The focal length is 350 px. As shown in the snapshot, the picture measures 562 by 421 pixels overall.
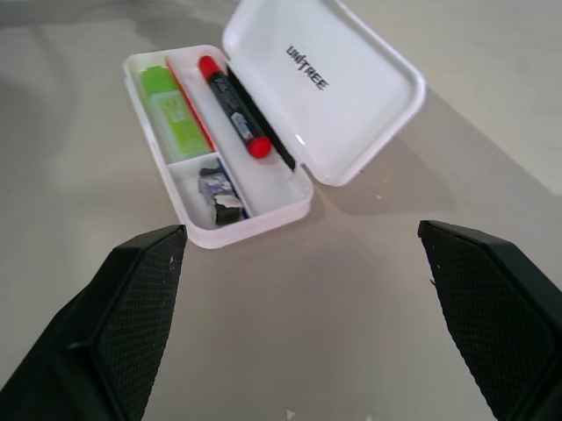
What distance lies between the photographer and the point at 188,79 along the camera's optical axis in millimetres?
304

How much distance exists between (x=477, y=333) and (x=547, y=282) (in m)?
0.018

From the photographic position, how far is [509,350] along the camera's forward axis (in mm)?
65

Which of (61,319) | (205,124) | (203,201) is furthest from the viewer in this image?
(205,124)

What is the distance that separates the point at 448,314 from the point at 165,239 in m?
0.073

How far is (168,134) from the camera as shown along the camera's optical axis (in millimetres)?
250

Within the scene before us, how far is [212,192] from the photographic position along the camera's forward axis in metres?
0.219

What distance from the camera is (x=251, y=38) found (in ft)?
0.965

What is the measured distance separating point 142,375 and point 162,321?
0.044 ft

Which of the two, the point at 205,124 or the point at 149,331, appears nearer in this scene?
the point at 149,331

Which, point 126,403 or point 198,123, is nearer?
point 126,403

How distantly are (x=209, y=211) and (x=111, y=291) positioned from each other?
162 mm

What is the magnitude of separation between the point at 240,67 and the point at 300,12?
6.8cm

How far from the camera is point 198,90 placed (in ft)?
0.974

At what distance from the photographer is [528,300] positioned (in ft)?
0.201

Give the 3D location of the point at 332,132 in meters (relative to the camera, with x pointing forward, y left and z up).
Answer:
(0.235, -0.037, 0.052)

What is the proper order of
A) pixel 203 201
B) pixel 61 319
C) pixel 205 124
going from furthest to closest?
pixel 205 124 → pixel 203 201 → pixel 61 319

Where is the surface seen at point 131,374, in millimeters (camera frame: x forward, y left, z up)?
(64, 27, -31)

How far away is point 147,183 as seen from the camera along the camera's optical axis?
0.772 feet

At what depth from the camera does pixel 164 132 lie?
0.257 meters

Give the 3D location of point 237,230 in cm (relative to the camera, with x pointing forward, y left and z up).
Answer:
(20.6, 2.3, -1.2)

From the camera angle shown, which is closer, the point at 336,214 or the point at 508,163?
the point at 336,214

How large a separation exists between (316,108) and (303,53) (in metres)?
0.046
